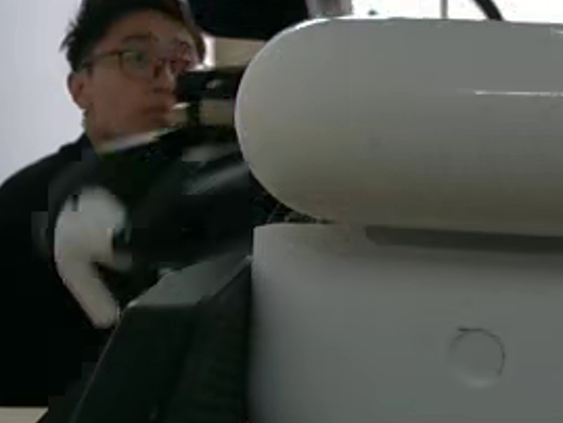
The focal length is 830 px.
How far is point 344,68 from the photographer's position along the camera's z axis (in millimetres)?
83

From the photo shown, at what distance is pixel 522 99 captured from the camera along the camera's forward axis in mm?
76

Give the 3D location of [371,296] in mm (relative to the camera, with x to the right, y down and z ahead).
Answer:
(10, 9, 87)

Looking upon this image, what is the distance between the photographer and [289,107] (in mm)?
84

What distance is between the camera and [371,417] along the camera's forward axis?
0.09 metres

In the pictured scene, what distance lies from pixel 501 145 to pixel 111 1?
1.09 m

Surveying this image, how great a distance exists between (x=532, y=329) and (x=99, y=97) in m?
1.05

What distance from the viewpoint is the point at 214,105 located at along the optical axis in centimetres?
26.8

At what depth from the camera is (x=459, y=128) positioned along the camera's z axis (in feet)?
0.26

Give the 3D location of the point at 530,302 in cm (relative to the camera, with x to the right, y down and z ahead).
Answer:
(2.6, 0.9, 8.3)

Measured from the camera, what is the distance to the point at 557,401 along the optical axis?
81mm

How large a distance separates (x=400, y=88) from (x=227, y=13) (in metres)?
0.19

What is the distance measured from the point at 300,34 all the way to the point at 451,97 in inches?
0.75

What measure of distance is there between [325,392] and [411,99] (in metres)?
0.03

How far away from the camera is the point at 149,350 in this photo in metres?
0.08

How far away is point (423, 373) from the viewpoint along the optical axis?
0.09 meters

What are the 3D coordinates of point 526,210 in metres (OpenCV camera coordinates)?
(0.024, 0.000, 0.079)
